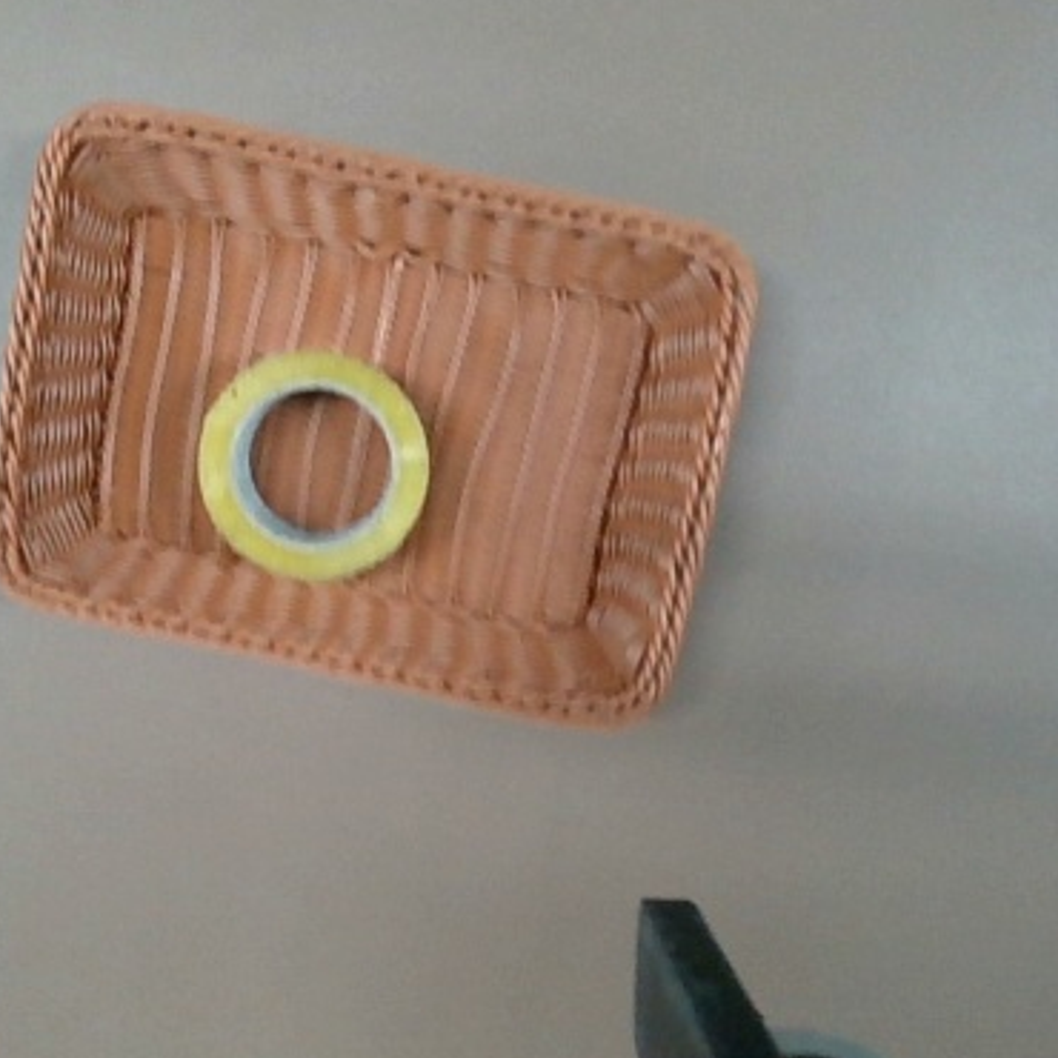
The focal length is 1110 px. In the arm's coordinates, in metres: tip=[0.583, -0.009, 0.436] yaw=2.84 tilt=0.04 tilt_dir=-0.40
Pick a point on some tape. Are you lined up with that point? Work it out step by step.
Tape: at (313, 556)
Where the gripper would land: (396, 588)
Offset right in the picture ≈ -0.041 m
Offset up in the picture ≈ 0.022 m
Picture right, in the arm's axes = (cos(yaw), sin(yaw)) = (cos(2.84), sin(2.84)) = (-0.955, 0.297)
Picture up, in the arm's axes = (-sin(yaw), cos(yaw)) = (-0.297, -0.955)
Move = offset right · picture right + offset up · picture up = -0.041 · (-0.955, 0.297) + 0.022 · (-0.297, -0.955) = (0.033, -0.033) m
New position = tip + move = (0.583, -0.009) + (0.033, -0.033) = (0.616, -0.042) m
Length of the move = √(0.033² + (-0.033)²) = 0.047 m
Lined up (within 0.02 m)? 0.047 ≥ 0.02, so no
